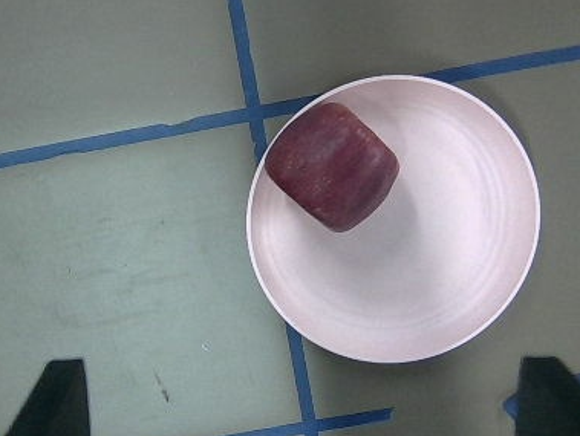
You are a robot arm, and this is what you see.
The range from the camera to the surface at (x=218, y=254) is 511 mm.
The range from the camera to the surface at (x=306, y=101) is 493 mm.
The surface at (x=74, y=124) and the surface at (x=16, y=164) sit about 50 mm from each other.
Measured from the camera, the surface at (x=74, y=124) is 486 mm away.
